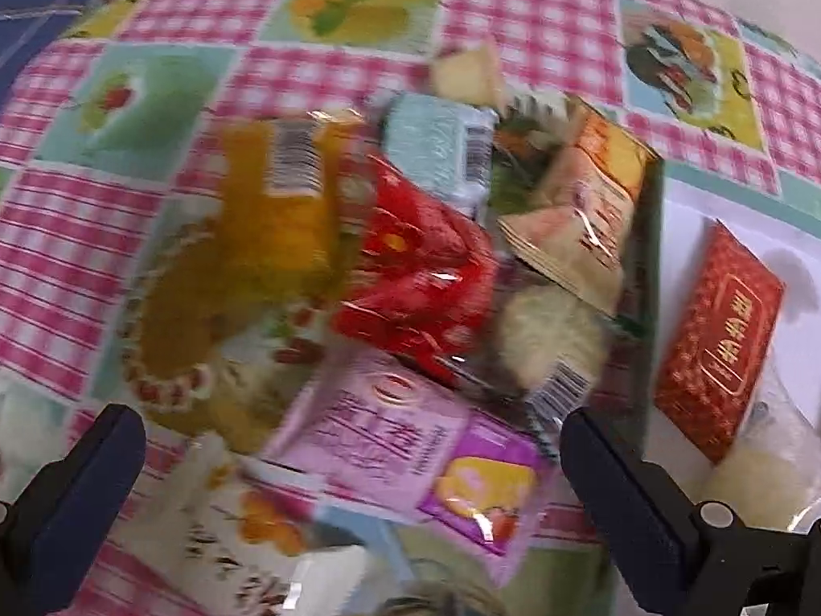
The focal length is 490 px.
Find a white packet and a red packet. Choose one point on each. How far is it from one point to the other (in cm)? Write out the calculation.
White packet: pixel (264, 560), depth ~ 15.4 cm
Red packet: pixel (416, 279), depth ~ 16.8 cm
Gap in the image plane ~ 11.5 cm
Depth gap = 16.8 - 15.4 = 1.4 cm
Total distance = sqrt(gap in the image plane**2 + depth gap**2) = sqrt(11.5**2 + 1.4**2) = 11.6 cm
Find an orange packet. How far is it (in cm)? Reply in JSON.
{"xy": [270, 215], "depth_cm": 19.1}
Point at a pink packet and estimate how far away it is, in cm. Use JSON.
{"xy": [408, 440], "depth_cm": 15.7}
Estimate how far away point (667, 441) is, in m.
0.174
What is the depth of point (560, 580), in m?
0.158
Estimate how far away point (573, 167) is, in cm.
19.7
